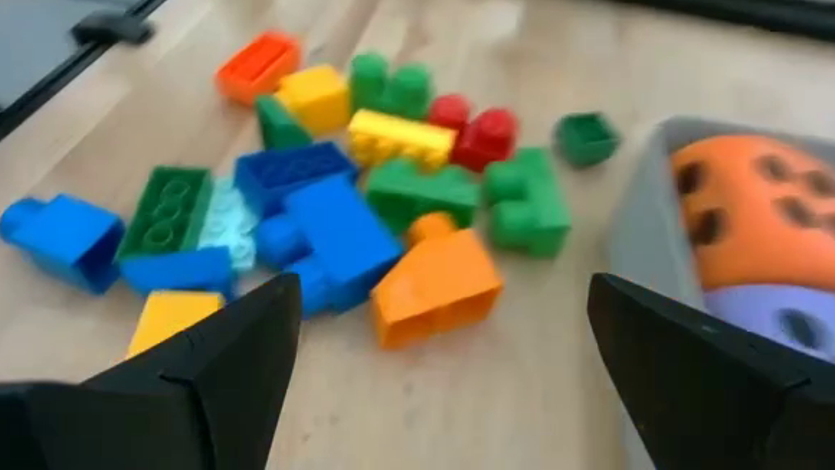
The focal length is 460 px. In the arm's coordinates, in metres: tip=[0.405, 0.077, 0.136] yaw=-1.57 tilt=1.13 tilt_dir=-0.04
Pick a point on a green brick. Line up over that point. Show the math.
Green brick: pixel (163, 231)
Where the gripper would land: (405, 459)
Error right in the image: about -0.129 m
Error up in the image: about 0.098 m
Image right, in the arm's axes = (cos(yaw), sin(yaw)) = (cos(-1.57), sin(-1.57)) = (0.001, -1.000)
Image up, in the arm's axes = (-sin(yaw), cos(yaw)) = (1.000, 0.001)
Move = error right * image right + error up * image up = -0.129 * (0.001, -1.000) + 0.098 * (1.000, 0.001) = (0.098, 0.129) m
Target = tip + move = (0.405, 0.077) + (0.098, 0.129) = (0.503, 0.206) m
Distance to move = sqrt(0.098^2 + 0.129^2) = 0.162 m
Lined up already (within 0.02 m)? 0.162 >= 0.02, so no
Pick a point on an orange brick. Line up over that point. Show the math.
Orange brick: pixel (435, 296)
Where the gripper would land: (405, 459)
Error right in the image: about 0.011 m
Error up in the image: about 0.061 m
Image right, in the arm's axes = (cos(yaw), sin(yaw)) = (cos(-1.57), sin(-1.57)) = (0.001, -1.000)
Image up, in the arm's axes = (-sin(yaw), cos(yaw)) = (1.000, 0.001)
Move = error right * image right + error up * image up = 0.011 * (0.001, -1.000) + 0.061 * (1.000, 0.001) = (0.061, -0.011) m
Target = tip + move = (0.405, 0.077) + (0.061, -0.011) = (0.466, 0.066) m
Distance to move = sqrt(0.061^2 + (-0.011)^2) = 0.062 m
Lined up already (within 0.02 m)? 0.062 >= 0.02, so no
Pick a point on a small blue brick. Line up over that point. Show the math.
Small blue brick: pixel (66, 232)
Where the gripper would land: (405, 459)
Error right in the image: about -0.167 m
Error up in the image: about 0.084 m
Image right, in the arm's axes = (cos(yaw), sin(yaw)) = (cos(-1.57), sin(-1.57)) = (0.001, -1.000)
Image up, in the arm's axes = (-sin(yaw), cos(yaw)) = (1.000, 0.001)
Move = error right * image right + error up * image up = -0.167 * (0.001, -1.000) + 0.084 * (1.000, 0.001) = (0.084, 0.167) m
Target = tip + move = (0.405, 0.077) + (0.084, 0.167) = (0.489, 0.244) m
Distance to move = sqrt(0.084^2 + 0.167^2) = 0.187 m
Lined up already (within 0.02 m)? 0.187 >= 0.02, so no
